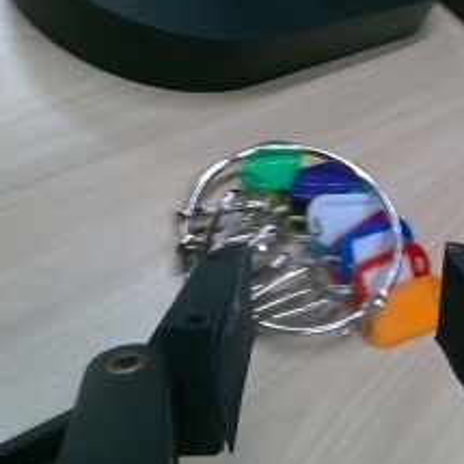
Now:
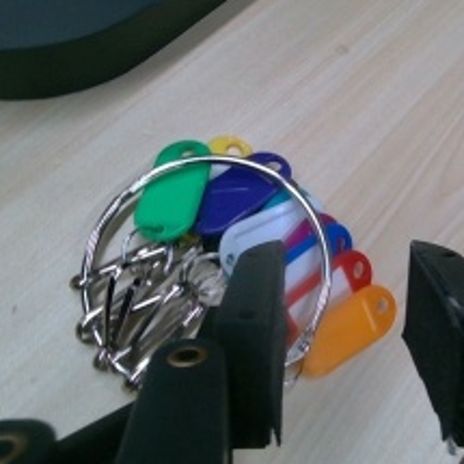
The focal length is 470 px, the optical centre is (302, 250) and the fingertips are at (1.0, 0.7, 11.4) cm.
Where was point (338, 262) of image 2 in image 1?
[404, 250]
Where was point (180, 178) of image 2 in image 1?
[279, 155]
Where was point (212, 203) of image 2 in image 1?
[305, 177]
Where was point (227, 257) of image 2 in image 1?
[313, 220]
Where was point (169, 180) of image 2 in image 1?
[270, 155]
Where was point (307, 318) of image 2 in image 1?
[379, 286]
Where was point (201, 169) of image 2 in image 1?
[297, 154]
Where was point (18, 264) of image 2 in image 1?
[131, 191]
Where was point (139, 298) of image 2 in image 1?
[235, 233]
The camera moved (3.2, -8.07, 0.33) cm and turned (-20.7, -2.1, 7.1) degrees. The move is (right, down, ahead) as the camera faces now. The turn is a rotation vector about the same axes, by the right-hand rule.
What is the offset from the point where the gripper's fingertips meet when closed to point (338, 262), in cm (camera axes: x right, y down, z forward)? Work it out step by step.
In image 1: (404, 250)
Lens distortion: small
Corrected for the turn = (404, 250) rotated by (20.7, 2.1, -7.1) degrees = (419, 57)
Parallax in y = 57 - 262 = -205 px
Pixels from centre = 57 - 250 = -193 px
Depth = (focal length × move down - pixels from centre × move ahead) / parallax = (470 × (-8.07) - (-193) × 0.33) / (-205) = (-3792.9 - (-63.69)) / (-205) = -3729.21 / (-205) = 18.2 cm
Right of the camera = (x - centre x) × depth / focal length = (338 - 302) × 18.2 / 470 = 1.4 cm
Down from the camera = (y - centre y) × depth / focal length = (262 - 250) × 18.2 / 470 = 0.5 cm
Offset = (right, down, depth) - fingertips = (1.4, 0.5, 18.2) - (1.0, 0.7, 11.4) = (0.4, -0.2, 6.8) cm
If I closed now, would that point be between the fingertips? no
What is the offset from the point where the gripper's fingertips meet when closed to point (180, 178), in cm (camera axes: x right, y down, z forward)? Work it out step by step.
In image 1: (279, 155)
Lens distortion: small
Corrected for the turn = (279, 155) rotated by (20.7, 2.1, -7.1) degrees = (269, -41)
Parallax in y = -41 - 178 = -219 px
Pixels from centre = -41 - 250 = -291 px
Depth = (focal length × move down - pixels from centre × move ahead) / parallax = (470 × (-8.07) - (-291) × 0.33) / (-219) = (-3792.9 - (-96.03)) / (-219) = -3696.87 / (-219) = 16.9 cm
Right of the camera = (x - centre x) × depth / focal length = (180 - 302) × 16.9 / 470 = -4.4 cm
Down from the camera = (y - centre y) × depth / focal length = (178 - 250) × 16.9 / 470 = -2.6 cm
Offset = (right, down, depth) - fingertips = (-4.4, -2.6, 16.9) - (1.0, 0.7, 11.4) = (-5.4, -3.3, 5.5) cm
If I closed now, would that point be between the fingertips? no
